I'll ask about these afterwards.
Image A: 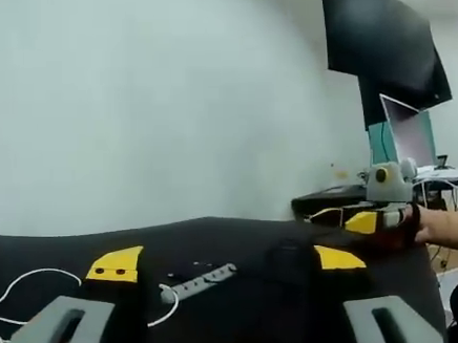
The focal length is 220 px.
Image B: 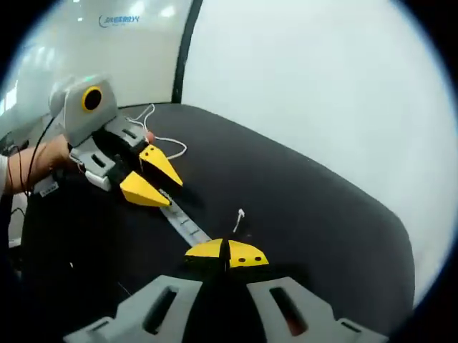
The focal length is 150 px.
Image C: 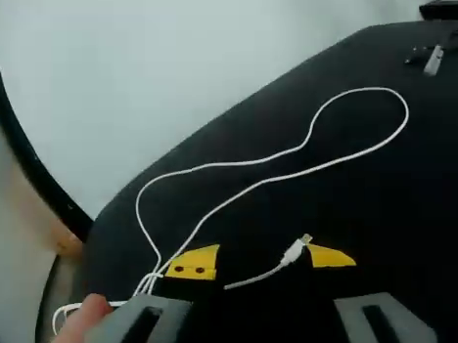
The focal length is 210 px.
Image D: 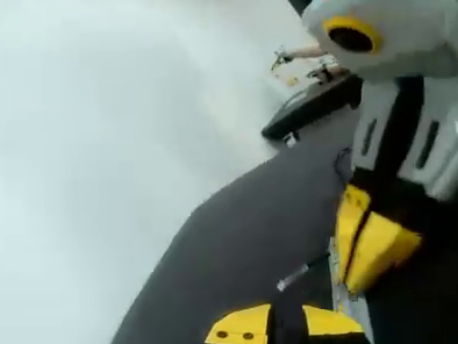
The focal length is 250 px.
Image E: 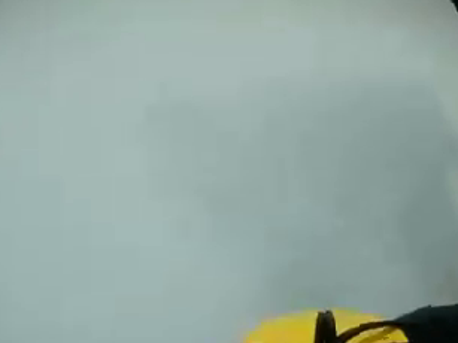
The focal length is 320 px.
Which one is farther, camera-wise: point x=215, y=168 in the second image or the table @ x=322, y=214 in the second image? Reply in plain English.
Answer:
My answer is point x=215, y=168 in the second image.
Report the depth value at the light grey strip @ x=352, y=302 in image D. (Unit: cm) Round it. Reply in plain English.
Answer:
The depth is 11 cm.
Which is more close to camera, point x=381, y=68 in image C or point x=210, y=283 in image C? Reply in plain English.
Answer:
That would be point x=210, y=283 in image C.
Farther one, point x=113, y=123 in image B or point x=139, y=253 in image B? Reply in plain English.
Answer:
The more distant is point x=113, y=123 in image B.
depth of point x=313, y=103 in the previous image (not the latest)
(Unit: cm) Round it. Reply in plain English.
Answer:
Approximately 115 cm.
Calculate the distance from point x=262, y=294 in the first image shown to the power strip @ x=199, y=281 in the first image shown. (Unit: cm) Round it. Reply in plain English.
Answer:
It's about 8 cm.
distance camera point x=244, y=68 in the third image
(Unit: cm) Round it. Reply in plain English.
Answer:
Maybe 51 cm.
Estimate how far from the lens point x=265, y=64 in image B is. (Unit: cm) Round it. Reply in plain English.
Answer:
43 cm from the camera.
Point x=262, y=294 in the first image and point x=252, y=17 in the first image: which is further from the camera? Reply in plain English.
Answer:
The farther one is point x=252, y=17 in the first image.
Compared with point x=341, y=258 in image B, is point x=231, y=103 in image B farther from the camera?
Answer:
yes
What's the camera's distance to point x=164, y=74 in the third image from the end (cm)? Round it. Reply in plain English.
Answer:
Roughly 46 cm from the viewpoint.
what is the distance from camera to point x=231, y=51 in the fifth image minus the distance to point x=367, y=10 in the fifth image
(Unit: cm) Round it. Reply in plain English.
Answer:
Looks like -25 cm.
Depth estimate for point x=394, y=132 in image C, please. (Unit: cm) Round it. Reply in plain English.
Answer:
Looks like 14 cm.
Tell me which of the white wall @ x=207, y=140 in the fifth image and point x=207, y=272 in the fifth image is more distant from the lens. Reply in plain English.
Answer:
The white wall @ x=207, y=140 in the fifth image is further away.
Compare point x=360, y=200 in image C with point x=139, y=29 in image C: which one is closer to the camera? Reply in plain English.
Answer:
Looks like point x=360, y=200 in image C.
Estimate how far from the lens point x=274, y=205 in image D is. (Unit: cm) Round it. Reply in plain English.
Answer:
About 33 cm.
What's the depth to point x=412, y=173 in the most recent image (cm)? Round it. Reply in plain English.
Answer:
It's roughly 87 cm from the lens.
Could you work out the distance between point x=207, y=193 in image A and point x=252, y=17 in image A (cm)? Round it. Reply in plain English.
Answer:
About 117 cm, straight-line.
